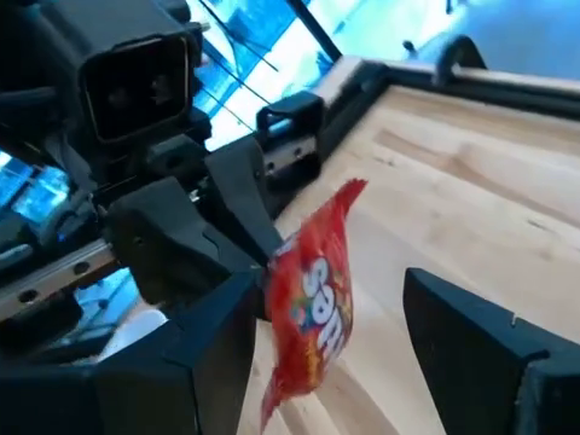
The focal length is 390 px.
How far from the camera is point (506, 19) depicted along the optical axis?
1778 millimetres

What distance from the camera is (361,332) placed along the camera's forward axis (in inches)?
15.48

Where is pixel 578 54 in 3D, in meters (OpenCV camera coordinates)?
(1.073, -0.605, 1.420)

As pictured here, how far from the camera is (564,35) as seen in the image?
1510mm

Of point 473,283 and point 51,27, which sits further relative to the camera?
point 473,283

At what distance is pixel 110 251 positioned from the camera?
0.167m

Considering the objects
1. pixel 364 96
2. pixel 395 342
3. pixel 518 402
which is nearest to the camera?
pixel 518 402

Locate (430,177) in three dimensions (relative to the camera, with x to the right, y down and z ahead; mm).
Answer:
(160, -46, 442)

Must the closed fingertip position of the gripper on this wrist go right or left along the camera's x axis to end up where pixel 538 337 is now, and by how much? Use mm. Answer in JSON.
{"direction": "right", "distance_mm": 30}

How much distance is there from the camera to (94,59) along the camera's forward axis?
0.139 meters

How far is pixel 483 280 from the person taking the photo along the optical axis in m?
0.339

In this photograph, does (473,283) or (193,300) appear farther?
(473,283)

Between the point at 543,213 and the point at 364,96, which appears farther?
the point at 364,96

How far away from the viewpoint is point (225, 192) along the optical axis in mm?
165

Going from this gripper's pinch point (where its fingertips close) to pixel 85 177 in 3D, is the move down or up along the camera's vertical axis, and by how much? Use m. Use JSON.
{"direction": "up", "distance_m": 0.038}

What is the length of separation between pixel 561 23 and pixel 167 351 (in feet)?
6.653

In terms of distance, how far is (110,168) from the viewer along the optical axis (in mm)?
169

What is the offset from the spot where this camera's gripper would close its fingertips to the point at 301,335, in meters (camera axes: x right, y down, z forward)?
(-0.010, 0.015, 0.004)

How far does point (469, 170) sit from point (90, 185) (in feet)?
1.195

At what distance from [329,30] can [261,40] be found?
22.55 inches

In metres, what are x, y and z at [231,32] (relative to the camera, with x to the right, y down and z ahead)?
(-0.461, -1.464, 3.093)

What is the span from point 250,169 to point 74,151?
8.6 cm

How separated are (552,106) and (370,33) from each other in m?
2.441

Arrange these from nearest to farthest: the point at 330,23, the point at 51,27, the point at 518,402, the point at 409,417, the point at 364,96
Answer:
the point at 518,402 → the point at 51,27 → the point at 409,417 → the point at 364,96 → the point at 330,23

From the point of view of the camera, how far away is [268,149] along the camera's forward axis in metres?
0.213

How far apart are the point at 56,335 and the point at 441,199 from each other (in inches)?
14.37

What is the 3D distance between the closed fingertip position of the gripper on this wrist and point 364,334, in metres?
0.305
